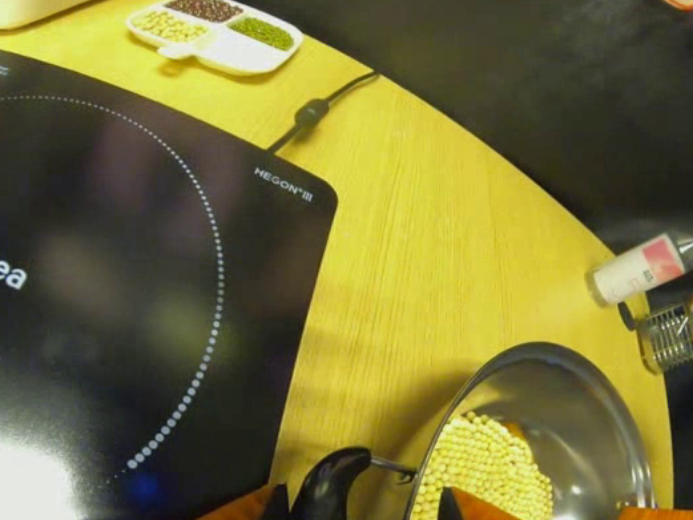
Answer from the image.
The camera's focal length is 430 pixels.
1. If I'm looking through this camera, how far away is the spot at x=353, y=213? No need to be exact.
Approx. 30 cm
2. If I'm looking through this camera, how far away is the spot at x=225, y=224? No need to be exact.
Approx. 18 cm
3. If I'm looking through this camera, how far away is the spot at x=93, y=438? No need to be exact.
Approx. 10 cm
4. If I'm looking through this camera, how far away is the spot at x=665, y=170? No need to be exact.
Approx. 46 cm
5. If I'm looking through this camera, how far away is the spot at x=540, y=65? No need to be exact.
Approx. 41 cm
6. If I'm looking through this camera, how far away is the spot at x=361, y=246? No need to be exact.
Approx. 29 cm
